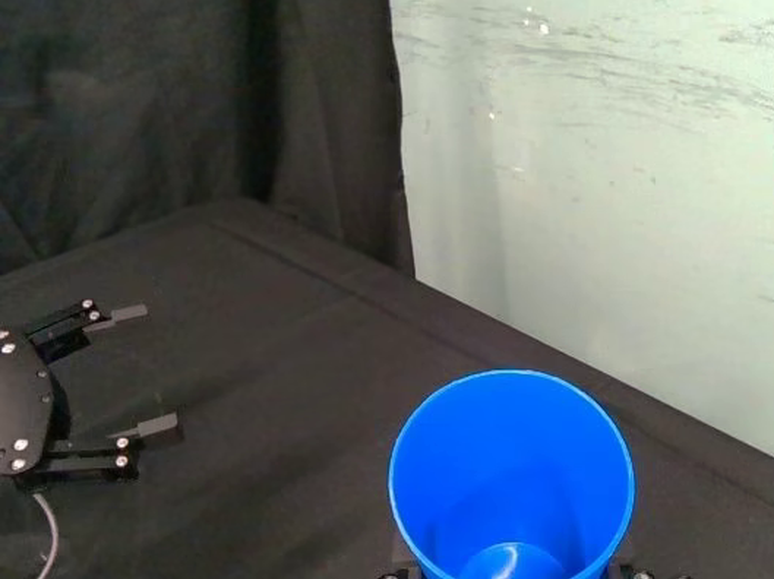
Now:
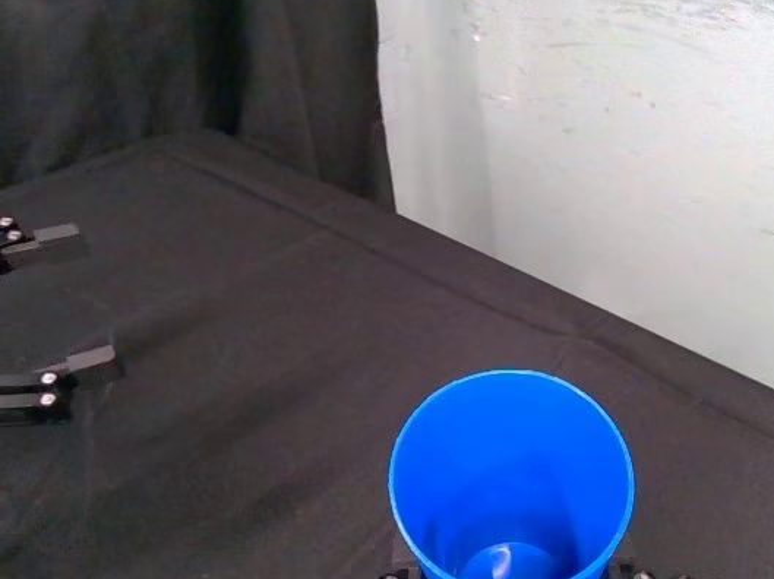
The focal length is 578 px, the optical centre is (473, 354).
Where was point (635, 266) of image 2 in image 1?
[641, 326]
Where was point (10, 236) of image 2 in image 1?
[91, 316]
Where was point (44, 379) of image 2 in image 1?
[119, 443]
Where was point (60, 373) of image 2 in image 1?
[131, 438]
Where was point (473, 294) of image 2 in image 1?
[487, 359]
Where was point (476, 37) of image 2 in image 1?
[491, 115]
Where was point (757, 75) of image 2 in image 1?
[748, 158]
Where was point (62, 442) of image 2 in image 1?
[115, 493]
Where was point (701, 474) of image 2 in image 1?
[695, 532]
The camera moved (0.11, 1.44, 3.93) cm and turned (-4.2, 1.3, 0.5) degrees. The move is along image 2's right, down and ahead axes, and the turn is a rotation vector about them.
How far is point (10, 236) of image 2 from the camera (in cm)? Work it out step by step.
In image 1: (91, 316)
Lens distortion: small
Without the rotation = (91, 316) rotated by (4.2, -1.3, -0.5) degrees = (68, 276)
Parallax in x = 68 - 10 = 58 px
Pixels from centre = 68 - 473 = -405 px
Depth = (focal length * move right - pixels from centre * move ahead) / parallax = (578 * 0.11 - (-405) * 3.93) / 58 = (63.58 - (-1591.65)) / 58 = 1655.23 / 58 = 28.5 cm
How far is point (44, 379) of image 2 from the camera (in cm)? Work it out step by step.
In image 1: (119, 443)
Lens distortion: small
Without the rotation = (119, 443) rotated by (4.2, -1.3, -0.5) degrees = (105, 404)
Parallax in x = 105 - 44 = 61 px
Pixels from centre = 105 - 473 = -368 px
Depth = (focal length * move right - pixels from centre * move ahead) / parallax = (578 * 0.11 - (-368) * 3.93) / 61 = (63.58 - (-1446.24)) / 61 = 1509.82 / 61 = 24.8 cm
